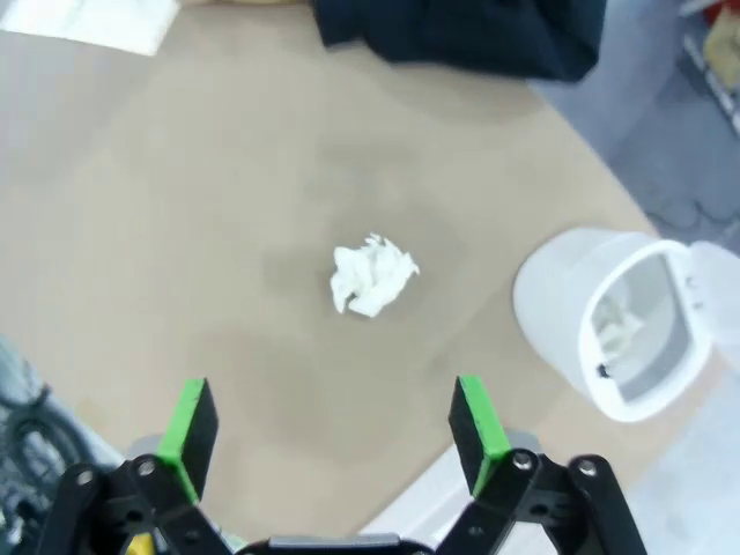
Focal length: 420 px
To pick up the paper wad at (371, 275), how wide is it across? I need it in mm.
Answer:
Around 74 millimetres across.
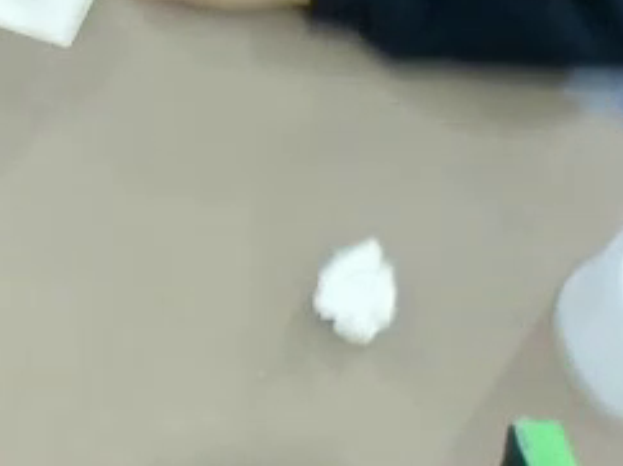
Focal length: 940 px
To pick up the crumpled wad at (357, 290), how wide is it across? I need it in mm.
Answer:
Around 55 millimetres across.
